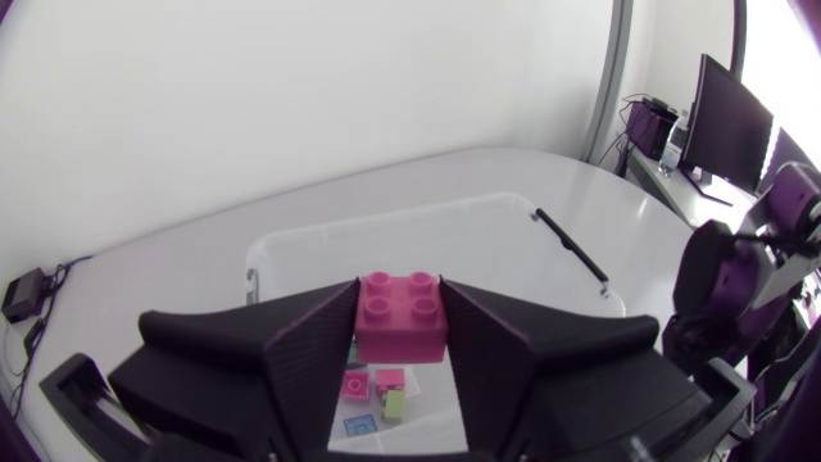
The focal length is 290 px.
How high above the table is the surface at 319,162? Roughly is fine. 0.05m
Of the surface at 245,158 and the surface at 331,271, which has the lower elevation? the surface at 245,158
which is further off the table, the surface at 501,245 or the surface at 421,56 the surface at 421,56
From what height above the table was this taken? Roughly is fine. 0.34m
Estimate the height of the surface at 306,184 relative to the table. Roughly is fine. 0.00m
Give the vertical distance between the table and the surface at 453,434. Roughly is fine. 0.00m
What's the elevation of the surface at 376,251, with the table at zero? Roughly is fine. 0.14m
